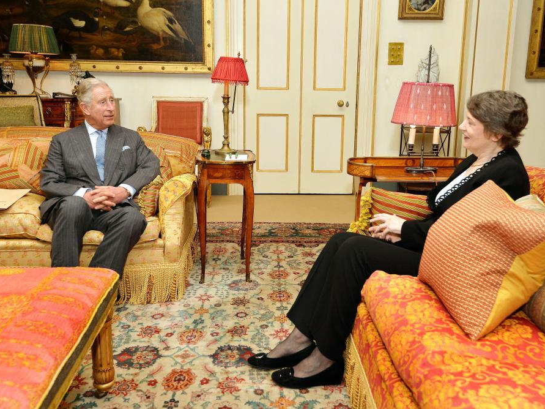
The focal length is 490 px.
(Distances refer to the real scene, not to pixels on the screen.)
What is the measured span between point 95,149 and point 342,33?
126 inches

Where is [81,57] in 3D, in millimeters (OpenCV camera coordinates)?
(-1931, -1483, 4998)

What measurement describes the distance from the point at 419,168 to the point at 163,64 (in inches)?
118

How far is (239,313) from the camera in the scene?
260 centimetres

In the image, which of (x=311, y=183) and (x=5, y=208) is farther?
(x=311, y=183)

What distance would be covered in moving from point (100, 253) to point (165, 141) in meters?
1.08

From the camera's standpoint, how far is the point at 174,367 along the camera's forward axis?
81.9 inches

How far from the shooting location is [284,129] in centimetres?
534

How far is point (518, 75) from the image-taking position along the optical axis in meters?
5.12

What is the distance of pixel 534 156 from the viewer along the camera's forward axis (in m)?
5.31

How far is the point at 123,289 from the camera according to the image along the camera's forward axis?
2.71 meters

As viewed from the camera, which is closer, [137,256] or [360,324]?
[360,324]

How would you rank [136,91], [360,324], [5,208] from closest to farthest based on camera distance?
[360,324] → [5,208] → [136,91]

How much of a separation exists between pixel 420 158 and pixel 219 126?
2459 mm

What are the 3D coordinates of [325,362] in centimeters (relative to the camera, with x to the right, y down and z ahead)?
(21, 63, 195)

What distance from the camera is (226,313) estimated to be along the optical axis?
259 centimetres

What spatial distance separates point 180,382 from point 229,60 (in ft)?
6.81

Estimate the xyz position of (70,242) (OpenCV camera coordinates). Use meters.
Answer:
(-1.03, 0.19, 2.51)

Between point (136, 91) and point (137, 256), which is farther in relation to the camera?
point (136, 91)

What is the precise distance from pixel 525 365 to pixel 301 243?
256 centimetres

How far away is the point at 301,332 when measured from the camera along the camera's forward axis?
6.54ft

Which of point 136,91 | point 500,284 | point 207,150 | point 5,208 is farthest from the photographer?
point 136,91

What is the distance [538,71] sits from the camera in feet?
16.7
